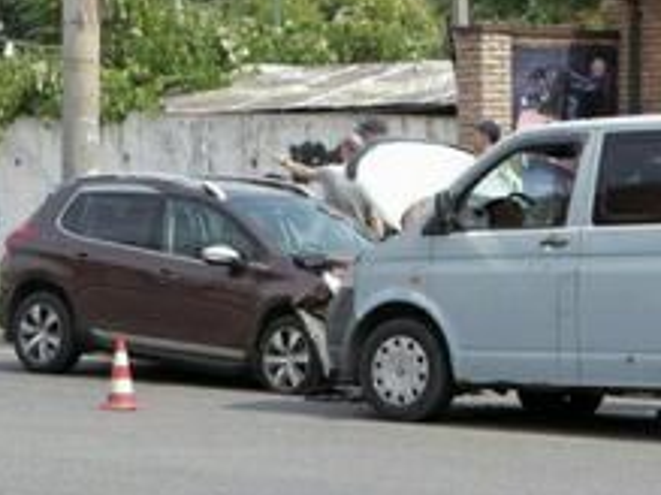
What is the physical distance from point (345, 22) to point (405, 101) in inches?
638

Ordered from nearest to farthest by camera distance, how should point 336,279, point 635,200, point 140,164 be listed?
point 635,200 < point 336,279 < point 140,164

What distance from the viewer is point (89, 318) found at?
18.2 m

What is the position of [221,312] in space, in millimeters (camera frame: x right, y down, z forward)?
(-709, 423, 17292)

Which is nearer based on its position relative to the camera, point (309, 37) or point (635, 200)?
point (635, 200)

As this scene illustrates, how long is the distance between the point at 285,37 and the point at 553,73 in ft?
45.1

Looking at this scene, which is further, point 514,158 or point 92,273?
point 92,273

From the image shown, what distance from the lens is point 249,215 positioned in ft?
57.3

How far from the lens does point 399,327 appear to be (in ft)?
49.6

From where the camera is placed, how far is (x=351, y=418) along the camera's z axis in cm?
1537

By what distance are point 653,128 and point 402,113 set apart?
457 inches

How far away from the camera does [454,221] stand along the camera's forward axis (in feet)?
49.0

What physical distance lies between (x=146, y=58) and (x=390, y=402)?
51.9 feet

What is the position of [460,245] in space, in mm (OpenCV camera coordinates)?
(727, -8, 14861)

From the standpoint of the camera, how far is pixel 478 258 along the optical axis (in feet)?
48.5

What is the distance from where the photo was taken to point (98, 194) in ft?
60.8

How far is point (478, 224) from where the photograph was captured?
586 inches

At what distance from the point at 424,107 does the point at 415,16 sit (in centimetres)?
4930

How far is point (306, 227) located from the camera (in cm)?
1768

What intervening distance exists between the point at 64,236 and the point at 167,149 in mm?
8862

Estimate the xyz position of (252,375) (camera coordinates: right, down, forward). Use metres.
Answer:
(-0.52, 0.86, 17.68)

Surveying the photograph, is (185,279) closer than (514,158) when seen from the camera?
No

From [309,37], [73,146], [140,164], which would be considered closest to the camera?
[73,146]
